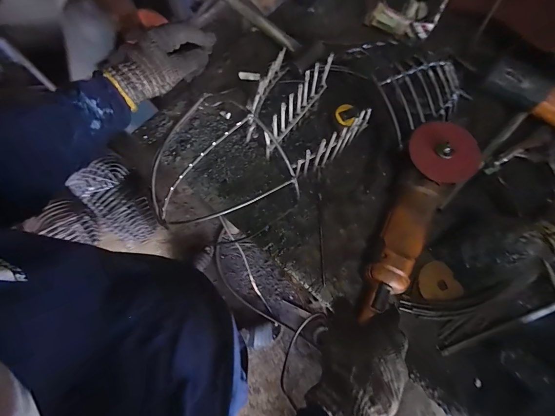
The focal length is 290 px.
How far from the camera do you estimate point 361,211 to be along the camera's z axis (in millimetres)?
491

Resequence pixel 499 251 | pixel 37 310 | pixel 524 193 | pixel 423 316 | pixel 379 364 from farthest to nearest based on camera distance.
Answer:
pixel 524 193, pixel 423 316, pixel 499 251, pixel 379 364, pixel 37 310

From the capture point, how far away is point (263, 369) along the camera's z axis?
120.0cm

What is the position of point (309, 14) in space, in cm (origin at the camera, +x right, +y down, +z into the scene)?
(6.5, -38.7, 58.1)

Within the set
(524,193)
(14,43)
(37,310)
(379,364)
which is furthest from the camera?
(14,43)

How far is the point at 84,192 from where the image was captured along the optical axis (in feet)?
3.974

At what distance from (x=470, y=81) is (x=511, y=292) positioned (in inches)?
15.12

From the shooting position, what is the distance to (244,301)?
1.277 m

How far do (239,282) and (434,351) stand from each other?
0.952 metres

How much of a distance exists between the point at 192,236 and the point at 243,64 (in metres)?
0.960

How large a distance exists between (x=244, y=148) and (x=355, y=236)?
0.240 meters

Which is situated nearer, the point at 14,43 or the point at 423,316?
the point at 423,316

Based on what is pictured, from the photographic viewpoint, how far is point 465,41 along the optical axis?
21.35 inches

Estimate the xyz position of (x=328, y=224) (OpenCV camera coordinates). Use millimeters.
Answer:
(86, 27, 484)

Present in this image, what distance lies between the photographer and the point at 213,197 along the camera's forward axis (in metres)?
0.477

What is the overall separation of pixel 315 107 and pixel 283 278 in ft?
3.043

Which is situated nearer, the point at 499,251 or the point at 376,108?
the point at 499,251

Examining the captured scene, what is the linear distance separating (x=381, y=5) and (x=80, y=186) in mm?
1246

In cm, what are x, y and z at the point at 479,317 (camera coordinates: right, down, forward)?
(31.5, 17.2, 45.4)

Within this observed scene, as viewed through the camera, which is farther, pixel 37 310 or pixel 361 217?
pixel 361 217

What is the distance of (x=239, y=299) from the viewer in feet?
4.195

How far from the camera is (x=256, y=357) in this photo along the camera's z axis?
3.956 feet

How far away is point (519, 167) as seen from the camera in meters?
0.504
